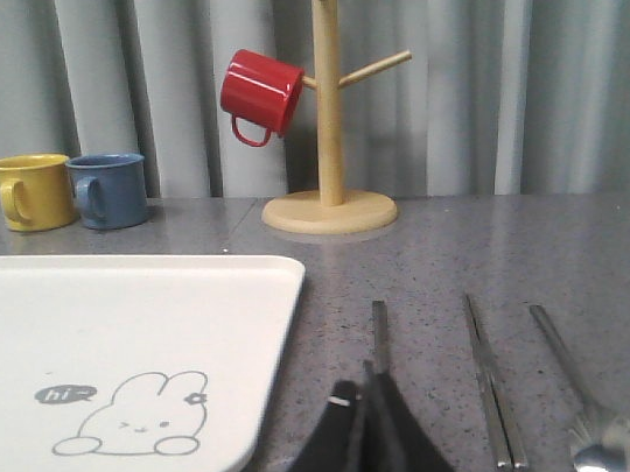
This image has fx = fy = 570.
Given the gripper's current pointing direction, how far ahead of the fingertips is the cream tray at (139, 350)? (in inches) A rough figure will do. -> 8
Approach-axis distance from fingertips to the spoon at (593, 411), please. (in inches) A rough figure will do. -> 6
What lateral correction lines the TCP up with the spoon at (593, 411)? (in inches) A rough figure will do. -> right 5
Left or right of the claw is the cream tray at (139, 350)? -> left
